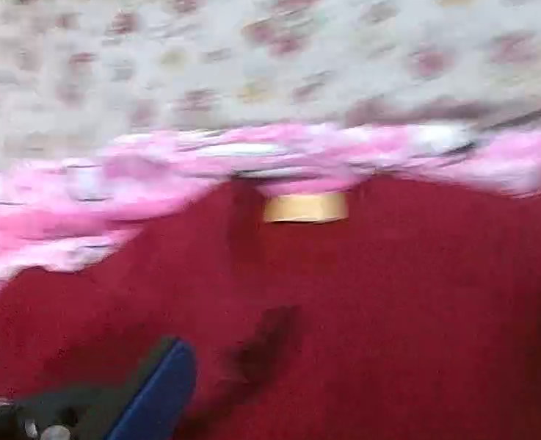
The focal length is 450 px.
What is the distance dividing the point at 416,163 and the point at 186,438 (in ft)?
0.730

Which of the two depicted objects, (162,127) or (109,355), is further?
(162,127)

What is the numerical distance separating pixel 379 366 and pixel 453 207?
12.3 cm

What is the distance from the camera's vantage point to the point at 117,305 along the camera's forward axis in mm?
293

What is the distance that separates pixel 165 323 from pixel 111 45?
0.303 metres

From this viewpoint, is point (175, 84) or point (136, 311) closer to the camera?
point (136, 311)

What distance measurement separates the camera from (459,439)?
0.478 ft

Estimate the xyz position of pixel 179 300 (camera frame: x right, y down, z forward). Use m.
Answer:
(-0.060, 0.051, 0.286)

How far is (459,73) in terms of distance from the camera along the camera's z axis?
281 millimetres

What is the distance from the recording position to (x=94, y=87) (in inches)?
17.23

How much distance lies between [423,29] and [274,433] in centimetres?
28.2

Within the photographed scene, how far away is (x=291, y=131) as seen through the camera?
31.4cm

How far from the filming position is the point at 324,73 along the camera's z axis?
32.7 cm

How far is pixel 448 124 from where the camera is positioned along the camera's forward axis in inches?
11.13

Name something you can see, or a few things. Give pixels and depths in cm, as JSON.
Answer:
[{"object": "dark red fleece sweater", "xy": [433, 372], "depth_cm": 17.7}]

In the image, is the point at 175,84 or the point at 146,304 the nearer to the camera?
the point at 146,304

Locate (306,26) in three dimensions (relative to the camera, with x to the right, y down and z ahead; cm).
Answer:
(2.3, -15.4, 33.7)

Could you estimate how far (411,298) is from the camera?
0.218 meters
